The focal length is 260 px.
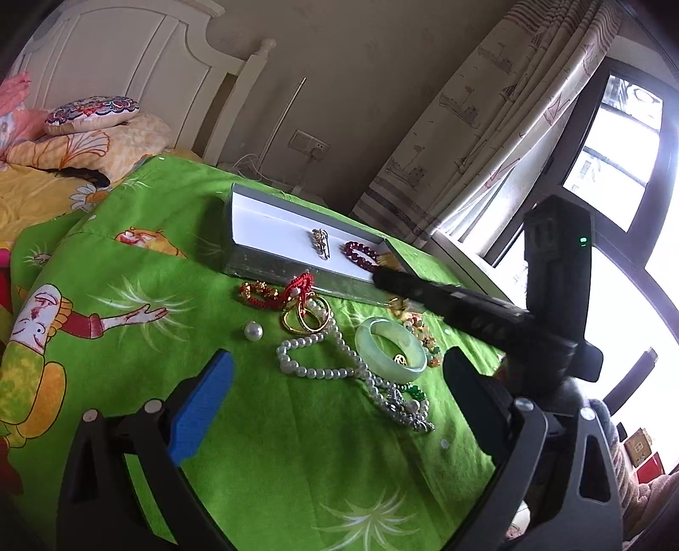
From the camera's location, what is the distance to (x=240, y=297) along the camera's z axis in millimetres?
211

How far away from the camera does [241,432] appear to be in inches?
4.87

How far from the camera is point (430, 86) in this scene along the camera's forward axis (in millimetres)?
972

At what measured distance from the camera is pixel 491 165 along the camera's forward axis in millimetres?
658

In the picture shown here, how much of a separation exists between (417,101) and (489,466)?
136.9cm

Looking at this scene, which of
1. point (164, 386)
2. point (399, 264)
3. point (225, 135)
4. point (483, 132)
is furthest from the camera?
point (225, 135)

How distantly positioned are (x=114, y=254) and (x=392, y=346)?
0.938ft

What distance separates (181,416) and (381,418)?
0.16m

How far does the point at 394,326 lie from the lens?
10.74 inches

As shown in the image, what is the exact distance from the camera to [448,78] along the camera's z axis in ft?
3.13

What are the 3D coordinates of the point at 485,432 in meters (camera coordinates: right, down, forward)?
(0.049, 0.051, 0.065)

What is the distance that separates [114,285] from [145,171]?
25.0cm

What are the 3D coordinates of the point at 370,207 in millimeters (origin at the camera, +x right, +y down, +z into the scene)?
(125, -281, 994)

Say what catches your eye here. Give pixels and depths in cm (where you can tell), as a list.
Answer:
- green jade bangle (390, 349)
- green cartoon cloth (297, 466): 12.2 cm
- pearl necklace (314, 360)
- curtain (488, 127): 72.2 cm
- loose pearl (253, 330): 18.0 cm
- red cord bracelet (292, 290)

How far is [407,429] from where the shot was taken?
0.18 meters

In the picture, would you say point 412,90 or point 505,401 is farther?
point 412,90

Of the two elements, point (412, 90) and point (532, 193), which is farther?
point (412, 90)

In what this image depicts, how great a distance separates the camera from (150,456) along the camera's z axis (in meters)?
0.04
